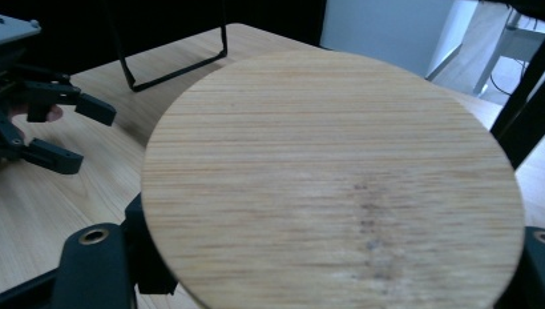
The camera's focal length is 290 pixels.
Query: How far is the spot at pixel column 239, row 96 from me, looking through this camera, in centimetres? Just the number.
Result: 8.4
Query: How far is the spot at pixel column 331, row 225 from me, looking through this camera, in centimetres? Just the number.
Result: 6.0
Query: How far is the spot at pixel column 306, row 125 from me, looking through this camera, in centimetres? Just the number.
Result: 7.7
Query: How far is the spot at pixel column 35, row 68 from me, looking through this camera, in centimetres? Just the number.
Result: 30.1
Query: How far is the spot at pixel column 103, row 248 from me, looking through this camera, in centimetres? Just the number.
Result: 6.7
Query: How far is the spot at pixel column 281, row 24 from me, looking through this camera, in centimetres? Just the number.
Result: 176.4
